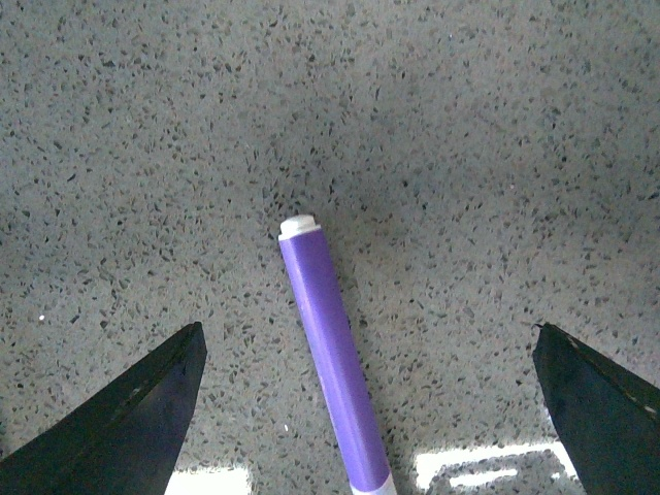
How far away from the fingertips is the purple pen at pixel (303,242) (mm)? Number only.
46
